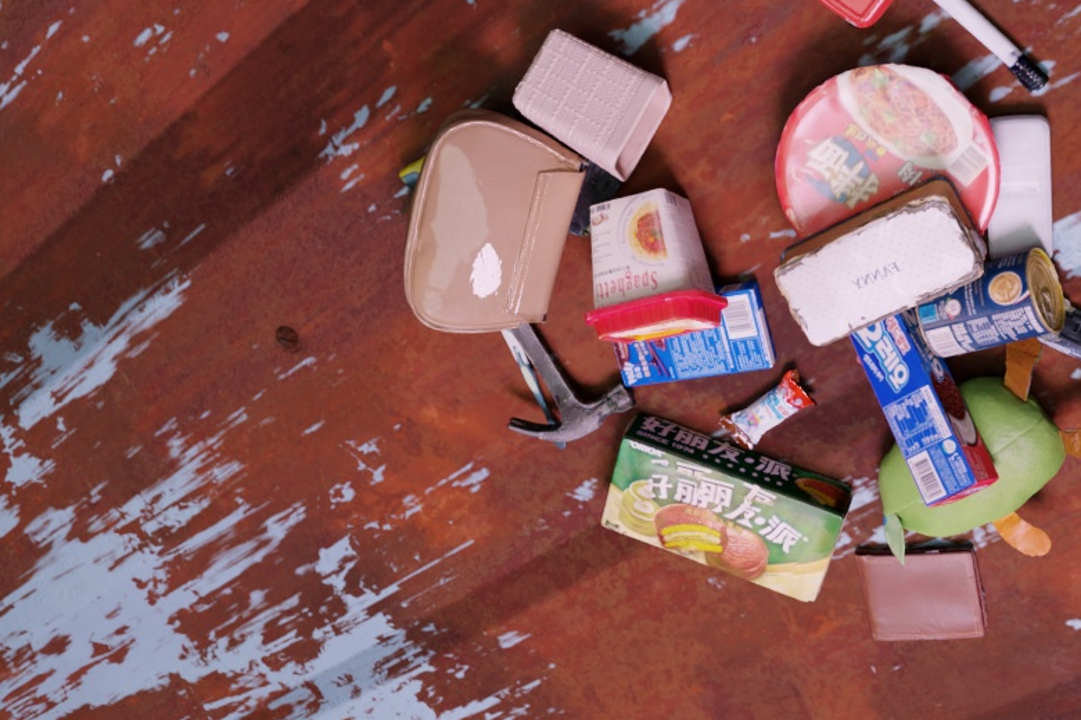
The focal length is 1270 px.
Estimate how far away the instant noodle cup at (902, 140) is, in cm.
110.7
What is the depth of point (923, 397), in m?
1.11
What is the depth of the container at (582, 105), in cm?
113.3
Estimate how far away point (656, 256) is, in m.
1.12
